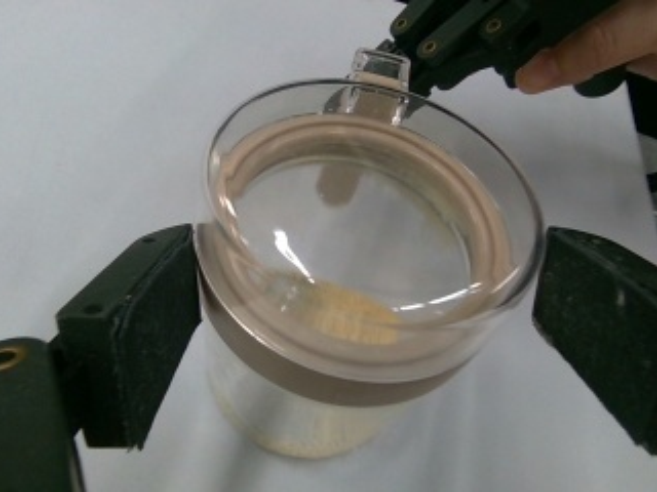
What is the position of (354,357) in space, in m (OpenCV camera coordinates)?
(0.005, 0.022, 0.089)

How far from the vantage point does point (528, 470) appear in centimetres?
17.4

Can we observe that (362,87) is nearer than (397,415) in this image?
Yes

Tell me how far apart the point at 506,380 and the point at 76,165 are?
225 mm

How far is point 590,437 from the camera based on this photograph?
0.612 feet

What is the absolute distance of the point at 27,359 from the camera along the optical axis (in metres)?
0.06

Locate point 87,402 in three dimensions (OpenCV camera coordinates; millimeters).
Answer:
(-37, 24, 68)

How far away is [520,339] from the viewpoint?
0.680 ft

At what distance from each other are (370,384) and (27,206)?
0.614 ft

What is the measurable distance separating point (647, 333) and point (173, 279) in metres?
0.08

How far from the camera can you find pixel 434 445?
0.17m

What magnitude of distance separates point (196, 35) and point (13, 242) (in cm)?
18.0

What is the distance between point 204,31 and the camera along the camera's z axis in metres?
0.30

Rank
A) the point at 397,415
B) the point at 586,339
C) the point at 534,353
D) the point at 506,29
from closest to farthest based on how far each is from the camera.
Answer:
1. the point at 586,339
2. the point at 506,29
3. the point at 397,415
4. the point at 534,353

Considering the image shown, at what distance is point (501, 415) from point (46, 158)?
0.789 ft

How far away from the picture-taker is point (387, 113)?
13.3 cm

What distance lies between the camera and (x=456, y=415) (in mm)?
182

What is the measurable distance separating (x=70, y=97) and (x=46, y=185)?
64 millimetres

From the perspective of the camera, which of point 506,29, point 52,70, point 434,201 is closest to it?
point 434,201

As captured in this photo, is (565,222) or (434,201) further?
(565,222)

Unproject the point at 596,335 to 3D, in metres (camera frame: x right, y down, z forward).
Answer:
(0.050, 0.017, 0.083)

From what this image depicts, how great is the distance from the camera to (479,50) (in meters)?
0.15
